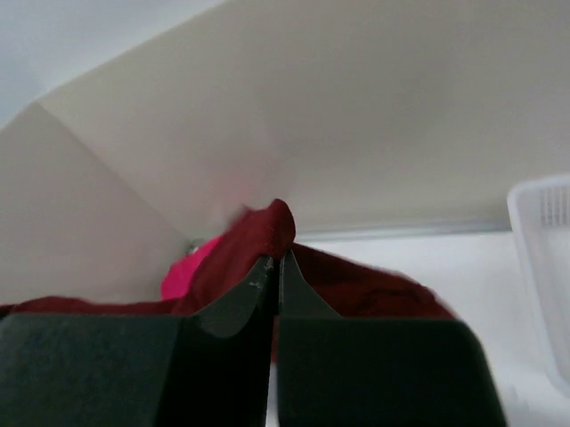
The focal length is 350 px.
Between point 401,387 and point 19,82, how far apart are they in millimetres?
998

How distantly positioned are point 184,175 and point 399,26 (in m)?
0.577

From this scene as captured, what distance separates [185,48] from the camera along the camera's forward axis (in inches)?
21.82

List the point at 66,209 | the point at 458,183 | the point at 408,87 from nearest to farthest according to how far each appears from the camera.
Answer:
the point at 408,87
the point at 458,183
the point at 66,209

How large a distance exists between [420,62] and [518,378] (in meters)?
0.482

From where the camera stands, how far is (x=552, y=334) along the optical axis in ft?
1.537

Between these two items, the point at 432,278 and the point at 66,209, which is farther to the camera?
the point at 66,209

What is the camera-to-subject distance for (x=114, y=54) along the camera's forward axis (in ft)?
2.083

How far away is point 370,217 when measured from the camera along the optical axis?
793 millimetres

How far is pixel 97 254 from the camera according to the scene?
85.6 cm

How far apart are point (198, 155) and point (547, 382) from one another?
28.76 inches

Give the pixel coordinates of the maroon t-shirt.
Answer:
[258,233]

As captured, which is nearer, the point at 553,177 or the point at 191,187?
the point at 553,177

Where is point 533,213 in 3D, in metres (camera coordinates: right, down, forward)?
(0.420, 0.004, 0.602)

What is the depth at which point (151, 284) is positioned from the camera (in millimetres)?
982

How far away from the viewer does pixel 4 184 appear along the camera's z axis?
701mm

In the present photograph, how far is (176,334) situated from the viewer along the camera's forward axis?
0.033m

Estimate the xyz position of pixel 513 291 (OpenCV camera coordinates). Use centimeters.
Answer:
(37.8, 13.8, 59.3)
